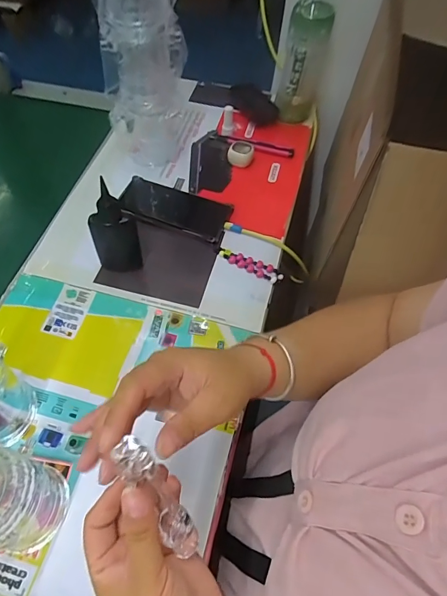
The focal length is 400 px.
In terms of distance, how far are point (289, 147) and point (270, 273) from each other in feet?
0.883

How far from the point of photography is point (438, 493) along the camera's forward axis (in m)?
0.207

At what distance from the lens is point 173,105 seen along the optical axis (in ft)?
2.013

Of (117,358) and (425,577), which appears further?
(117,358)

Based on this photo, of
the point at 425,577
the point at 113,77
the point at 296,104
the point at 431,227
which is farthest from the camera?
the point at 296,104

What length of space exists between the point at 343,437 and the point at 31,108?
0.889 m

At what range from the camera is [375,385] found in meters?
0.284

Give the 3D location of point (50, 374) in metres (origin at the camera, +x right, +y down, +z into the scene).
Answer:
(-0.203, 0.090, 0.445)

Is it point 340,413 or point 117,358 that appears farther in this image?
point 117,358

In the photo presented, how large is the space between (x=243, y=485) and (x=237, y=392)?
236mm

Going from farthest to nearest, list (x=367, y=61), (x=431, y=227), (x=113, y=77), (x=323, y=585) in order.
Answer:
1. (x=367, y=61)
2. (x=113, y=77)
3. (x=431, y=227)
4. (x=323, y=585)

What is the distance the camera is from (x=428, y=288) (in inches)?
15.85

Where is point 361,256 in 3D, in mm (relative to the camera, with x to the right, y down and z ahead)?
(153, -44, 460)

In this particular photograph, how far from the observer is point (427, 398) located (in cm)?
24.2

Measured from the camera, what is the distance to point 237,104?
0.736m

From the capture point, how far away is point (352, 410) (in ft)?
0.903

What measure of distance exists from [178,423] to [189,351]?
57 millimetres

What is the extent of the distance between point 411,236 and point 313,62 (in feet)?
1.243

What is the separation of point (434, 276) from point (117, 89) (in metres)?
0.476

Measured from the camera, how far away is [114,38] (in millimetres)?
513

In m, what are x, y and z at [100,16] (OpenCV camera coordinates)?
(-0.149, -0.335, 0.493)

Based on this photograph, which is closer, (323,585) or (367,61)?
(323,585)

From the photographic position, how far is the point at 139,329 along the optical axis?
19.29 inches
